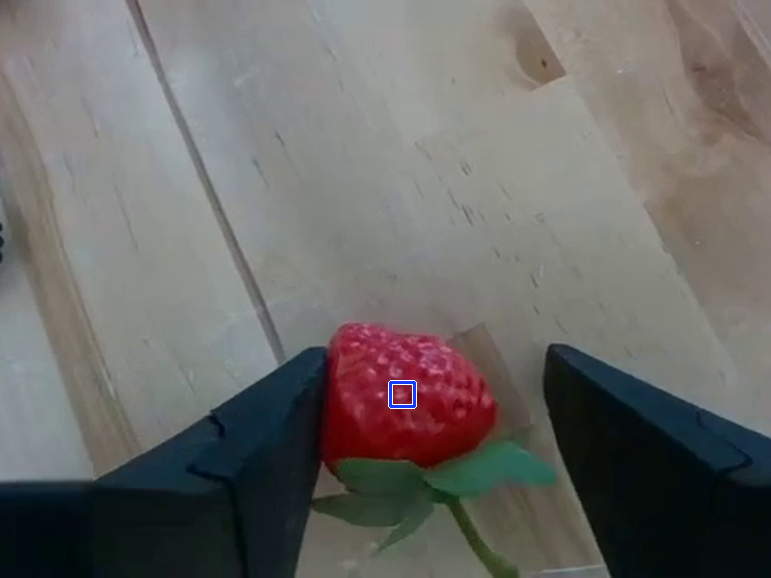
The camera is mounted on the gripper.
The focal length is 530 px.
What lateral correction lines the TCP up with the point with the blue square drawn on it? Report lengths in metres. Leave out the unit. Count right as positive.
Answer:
-0.010
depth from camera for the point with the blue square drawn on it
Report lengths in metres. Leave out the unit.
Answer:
0.084
